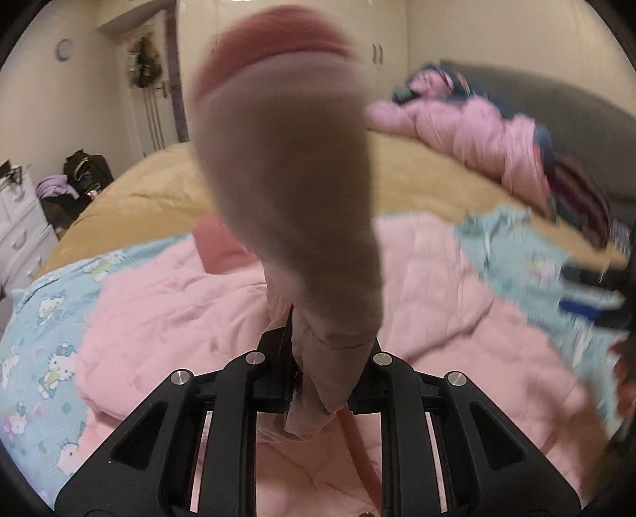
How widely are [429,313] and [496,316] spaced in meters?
0.11

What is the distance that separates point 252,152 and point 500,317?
311mm

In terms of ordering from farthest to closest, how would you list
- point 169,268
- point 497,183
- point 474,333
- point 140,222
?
point 497,183
point 140,222
point 169,268
point 474,333

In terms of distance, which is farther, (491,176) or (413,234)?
(491,176)

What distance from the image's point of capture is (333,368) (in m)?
0.07

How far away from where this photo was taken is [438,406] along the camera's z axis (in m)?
0.06

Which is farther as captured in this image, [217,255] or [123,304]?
[217,255]

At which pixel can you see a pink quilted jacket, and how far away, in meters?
(191, 310), 0.224 meters

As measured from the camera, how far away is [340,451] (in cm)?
15.5

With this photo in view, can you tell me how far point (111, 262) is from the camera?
37.0 cm

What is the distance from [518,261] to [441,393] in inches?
18.54

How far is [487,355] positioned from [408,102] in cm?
137.3

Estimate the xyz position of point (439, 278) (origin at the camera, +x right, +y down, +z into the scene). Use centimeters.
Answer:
(14.4, 3.0, 26.1)

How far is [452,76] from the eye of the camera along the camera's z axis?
3.096 ft

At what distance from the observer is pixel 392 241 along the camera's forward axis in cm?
31.6

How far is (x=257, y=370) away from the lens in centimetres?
7.4

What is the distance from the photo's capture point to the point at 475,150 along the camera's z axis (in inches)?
26.60

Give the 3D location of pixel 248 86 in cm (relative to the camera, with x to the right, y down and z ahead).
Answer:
(-1.3, -3.1, 3.6)
